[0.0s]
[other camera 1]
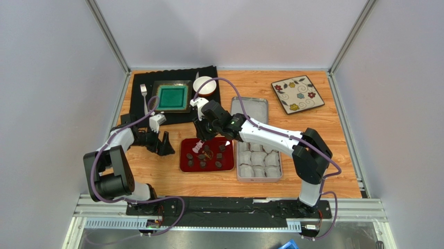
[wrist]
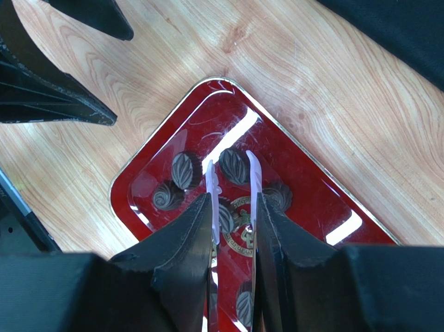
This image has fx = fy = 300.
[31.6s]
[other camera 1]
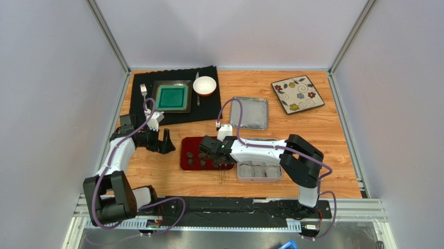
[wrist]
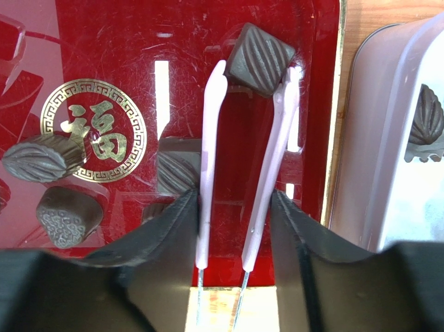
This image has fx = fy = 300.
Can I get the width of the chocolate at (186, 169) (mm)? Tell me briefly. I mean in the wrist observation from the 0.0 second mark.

roughly 27 mm

